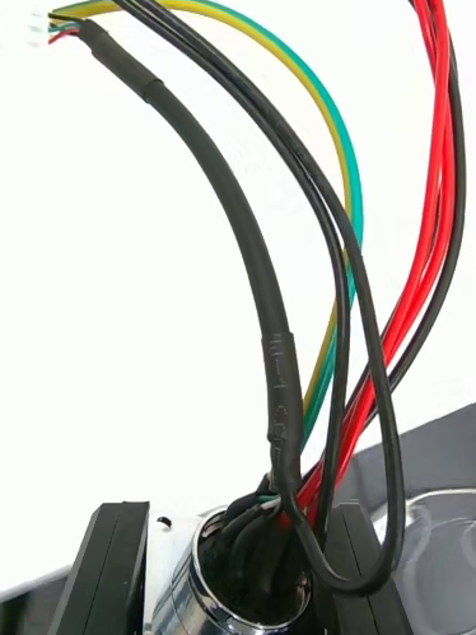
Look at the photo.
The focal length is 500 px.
Q1. Judging from the image, how far is the surface at column 363, row 73 from the surface at column 140, row 199? No need to be exact.
A1. Roughly 134 mm.

Q2. Give the depth of the surface at column 210, row 246 relative to the camera. No need to be exact.
A2. Roughly 288 mm.

Q3. Which is the more faraway one, the surface at column 363, row 73 or the surface at column 201, row 176?
A3. The surface at column 201, row 176.

Q4. Estimate the camera's range to the surface at column 140, row 199. No need to be exact.
A4. Roughly 280 mm.

Q5. I want the one farther from the camera, the surface at column 307, row 364 or the surface at column 192, row 69.
A5. The surface at column 307, row 364.

